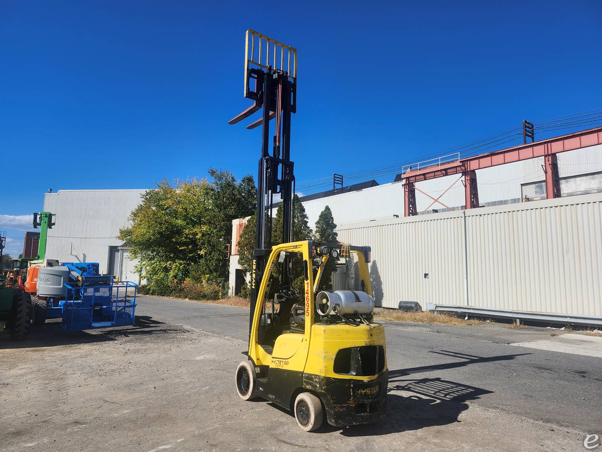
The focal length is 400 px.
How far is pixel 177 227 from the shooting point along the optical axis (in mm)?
33062

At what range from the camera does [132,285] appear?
588 inches

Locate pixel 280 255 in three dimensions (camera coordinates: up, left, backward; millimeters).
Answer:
(-415, 290, -5676)

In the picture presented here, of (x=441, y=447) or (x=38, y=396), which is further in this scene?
(x=38, y=396)

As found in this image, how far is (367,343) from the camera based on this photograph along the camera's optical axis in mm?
4797

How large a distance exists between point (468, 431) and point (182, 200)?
31.7 m

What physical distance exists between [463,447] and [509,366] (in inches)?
184

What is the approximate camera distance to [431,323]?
1617 centimetres

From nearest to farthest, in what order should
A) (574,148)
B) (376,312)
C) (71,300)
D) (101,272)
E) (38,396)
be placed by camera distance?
(38,396) → (71,300) → (376,312) → (574,148) → (101,272)

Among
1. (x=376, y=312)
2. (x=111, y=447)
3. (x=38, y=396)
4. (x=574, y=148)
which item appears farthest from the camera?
(x=574, y=148)

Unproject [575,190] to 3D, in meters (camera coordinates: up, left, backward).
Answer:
(2.62, -20.33, -29.42)

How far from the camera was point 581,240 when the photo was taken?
14828 mm

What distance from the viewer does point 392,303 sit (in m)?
21.6

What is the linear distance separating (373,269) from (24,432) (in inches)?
754

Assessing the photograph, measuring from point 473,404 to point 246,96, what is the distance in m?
6.45

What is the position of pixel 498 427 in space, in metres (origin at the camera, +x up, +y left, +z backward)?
(-2.61, -2.56, -5.14)

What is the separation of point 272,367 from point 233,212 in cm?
2815

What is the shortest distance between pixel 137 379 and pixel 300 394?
416cm

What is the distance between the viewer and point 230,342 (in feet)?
37.8

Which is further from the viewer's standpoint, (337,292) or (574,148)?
(574,148)

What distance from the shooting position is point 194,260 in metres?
34.2

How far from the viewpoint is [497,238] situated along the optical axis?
17.3 meters

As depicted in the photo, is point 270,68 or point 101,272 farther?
point 101,272
